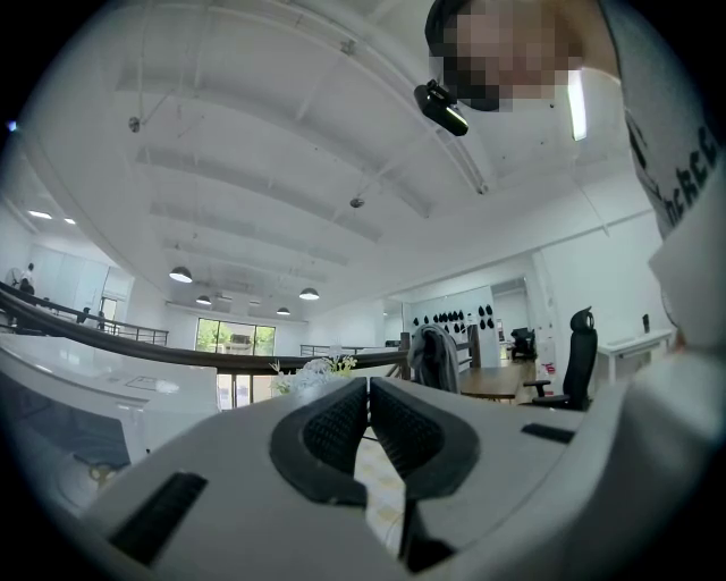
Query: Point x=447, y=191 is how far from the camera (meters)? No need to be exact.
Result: 2.6
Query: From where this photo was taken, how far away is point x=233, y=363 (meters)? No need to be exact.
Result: 0.5
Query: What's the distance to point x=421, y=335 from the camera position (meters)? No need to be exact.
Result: 0.7
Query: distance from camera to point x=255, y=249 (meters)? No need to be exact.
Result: 4.0
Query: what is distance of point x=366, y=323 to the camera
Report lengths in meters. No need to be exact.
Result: 4.3
